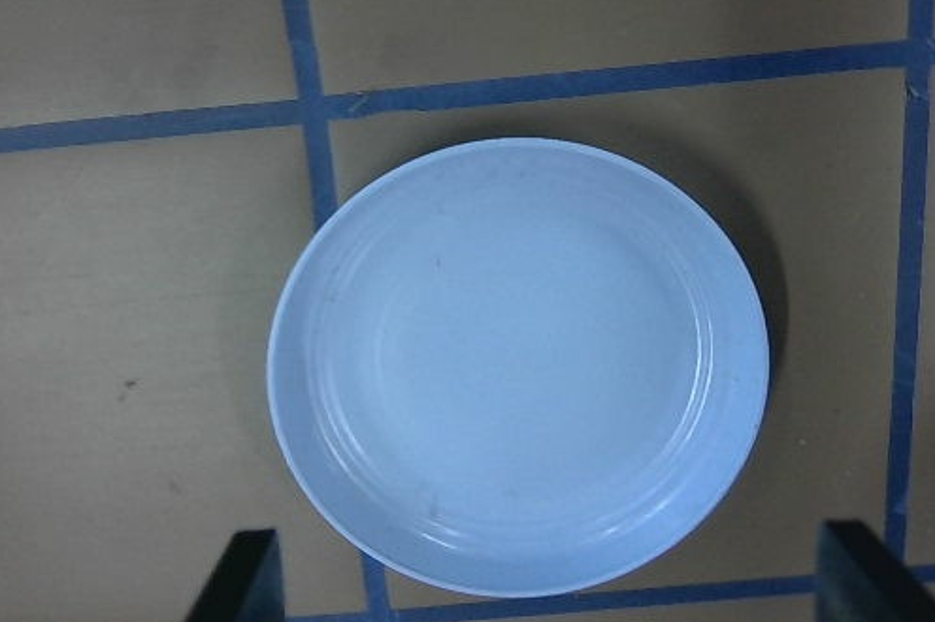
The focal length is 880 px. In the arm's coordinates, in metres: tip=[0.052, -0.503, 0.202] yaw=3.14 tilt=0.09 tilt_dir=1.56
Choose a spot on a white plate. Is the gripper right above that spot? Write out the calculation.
White plate: pixel (519, 370)
Where the gripper would land: (508, 267)
Gap right in the picture ≈ 0.003 m
Gap up in the picture ≈ -0.046 m
Picture right, in the arm's axes = (cos(yaw), sin(yaw)) = (cos(3.14), sin(3.14)) = (-1.000, 0.002)
Picture up, in the arm's axes = (-sin(yaw), cos(yaw)) = (-0.002, -1.000)
Move = gap right × picture right + gap up × picture up = 0.003 × (-1.000, 0.002) + (-0.046) × (-0.002, -1.000) = (-0.003, 0.046) m
Target = tip + move = (0.052, -0.503) + (-0.003, 0.046) = (0.049, -0.457) m
Length of the move = √((-0.003)² + 0.046²) = 0.046 m
Lined up (within 0.02 m)? 0.046 ≥ 0.02, so no
